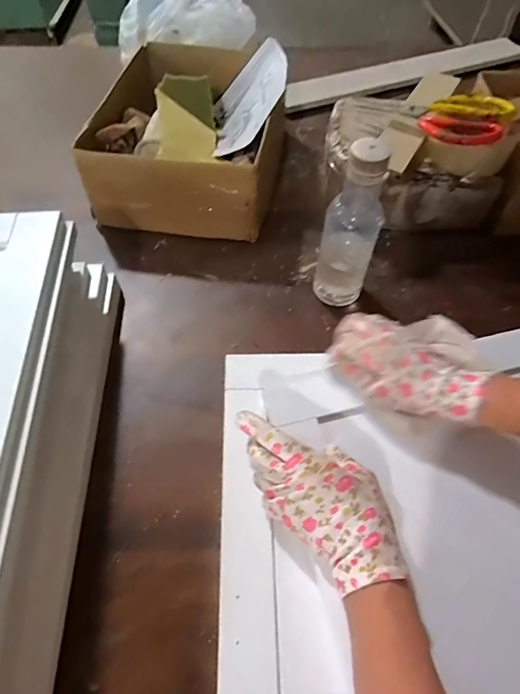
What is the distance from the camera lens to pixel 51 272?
1.383ft

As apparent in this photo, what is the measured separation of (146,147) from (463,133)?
1.398 feet

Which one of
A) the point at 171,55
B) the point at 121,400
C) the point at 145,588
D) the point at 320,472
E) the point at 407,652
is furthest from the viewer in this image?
the point at 171,55

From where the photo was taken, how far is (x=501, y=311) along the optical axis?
1.867ft

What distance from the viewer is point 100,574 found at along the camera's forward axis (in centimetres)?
39.7

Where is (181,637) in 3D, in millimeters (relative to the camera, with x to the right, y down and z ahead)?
(-69, 254, 374)

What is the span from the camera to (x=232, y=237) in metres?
0.617

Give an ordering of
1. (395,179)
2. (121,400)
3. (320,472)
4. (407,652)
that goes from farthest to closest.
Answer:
1. (395,179)
2. (121,400)
3. (320,472)
4. (407,652)

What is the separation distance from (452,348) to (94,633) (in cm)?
43.5

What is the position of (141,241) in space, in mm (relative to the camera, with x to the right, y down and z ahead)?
(-175, -156, 628)

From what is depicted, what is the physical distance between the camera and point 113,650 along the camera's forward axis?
368 millimetres

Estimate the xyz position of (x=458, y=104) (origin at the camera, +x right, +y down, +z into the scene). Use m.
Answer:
(0.263, -0.321, 0.564)

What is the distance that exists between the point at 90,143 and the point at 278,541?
53.0 cm

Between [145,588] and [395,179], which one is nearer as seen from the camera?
[145,588]

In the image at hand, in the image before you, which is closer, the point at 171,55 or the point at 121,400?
the point at 121,400

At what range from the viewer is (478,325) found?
562mm

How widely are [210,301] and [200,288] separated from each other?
0.082ft

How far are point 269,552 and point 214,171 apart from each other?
0.439m

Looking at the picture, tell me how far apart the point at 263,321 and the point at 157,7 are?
67.3 cm

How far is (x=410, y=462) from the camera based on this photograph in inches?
16.54

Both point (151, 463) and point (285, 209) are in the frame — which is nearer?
point (151, 463)

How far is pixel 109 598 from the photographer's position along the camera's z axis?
38.9 centimetres

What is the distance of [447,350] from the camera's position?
1.463 feet
